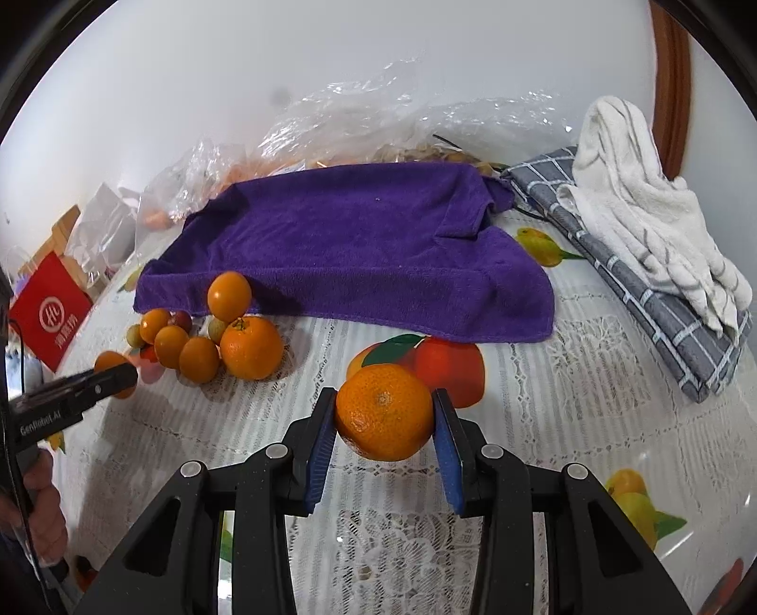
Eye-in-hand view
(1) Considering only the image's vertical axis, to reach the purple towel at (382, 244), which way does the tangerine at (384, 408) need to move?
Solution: Up.
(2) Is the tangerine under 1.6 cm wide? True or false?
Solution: False.
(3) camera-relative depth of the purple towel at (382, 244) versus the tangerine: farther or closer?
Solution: Farther.
